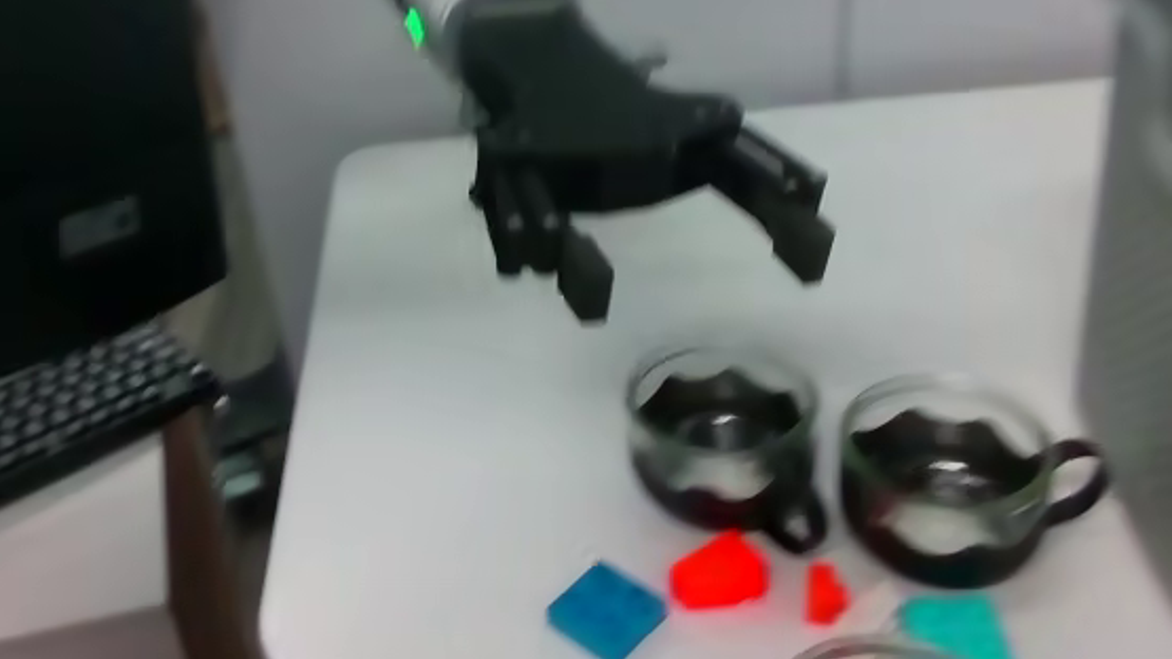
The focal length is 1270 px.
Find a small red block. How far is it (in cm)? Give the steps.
Position in the image: (723, 573)
Endpoints: (671, 585), (765, 560)
Size in pixels = sqrt((765 - 671)^2 + (585 - 560)^2) = 97 px
Actual size ≈ 3.7 cm
Distance from the camera = focal length * actual size / size in pixels = 1270 * 3.7 / 97 = 48.4 cm
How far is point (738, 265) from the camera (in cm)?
67.0
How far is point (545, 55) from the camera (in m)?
0.48
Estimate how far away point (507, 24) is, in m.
0.49
